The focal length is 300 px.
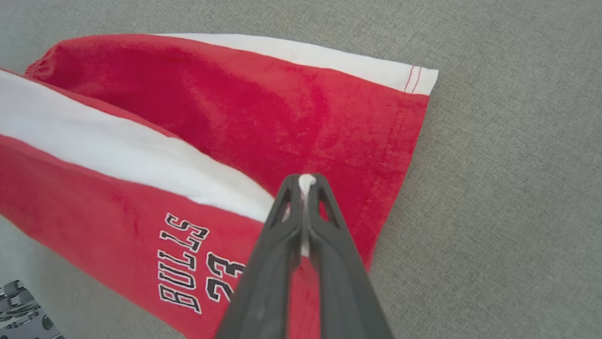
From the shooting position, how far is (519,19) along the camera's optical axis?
0.199 metres

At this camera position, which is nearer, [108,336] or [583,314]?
[583,314]

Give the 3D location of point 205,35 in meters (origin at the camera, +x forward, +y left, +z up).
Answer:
(0.230, 0.075, 0.105)

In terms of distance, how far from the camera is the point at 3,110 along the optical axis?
136mm

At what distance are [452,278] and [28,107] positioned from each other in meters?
0.240

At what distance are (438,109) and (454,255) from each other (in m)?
0.094

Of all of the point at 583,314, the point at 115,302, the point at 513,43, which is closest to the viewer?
the point at 583,314

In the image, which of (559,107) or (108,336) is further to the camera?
(108,336)

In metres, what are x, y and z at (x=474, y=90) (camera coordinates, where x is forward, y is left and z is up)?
(0.194, -0.117, 0.053)

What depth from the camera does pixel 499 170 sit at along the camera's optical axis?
0.601ft

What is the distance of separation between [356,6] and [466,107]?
0.364 ft

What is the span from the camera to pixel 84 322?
24.0cm

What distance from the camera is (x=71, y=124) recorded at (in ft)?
0.438

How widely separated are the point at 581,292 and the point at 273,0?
0.287m

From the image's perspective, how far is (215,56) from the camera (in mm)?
206

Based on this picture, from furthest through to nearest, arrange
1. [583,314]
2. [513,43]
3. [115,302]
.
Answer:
1. [115,302]
2. [513,43]
3. [583,314]

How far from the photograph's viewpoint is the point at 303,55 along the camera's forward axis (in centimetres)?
21.4

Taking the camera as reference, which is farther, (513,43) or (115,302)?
(115,302)

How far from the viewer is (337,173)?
0.640ft

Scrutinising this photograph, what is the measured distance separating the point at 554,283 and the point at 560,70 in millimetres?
138

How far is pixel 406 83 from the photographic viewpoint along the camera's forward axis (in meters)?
0.197

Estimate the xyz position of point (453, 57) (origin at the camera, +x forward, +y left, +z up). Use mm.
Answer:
(200, -107, 78)

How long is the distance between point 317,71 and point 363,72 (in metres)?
0.033
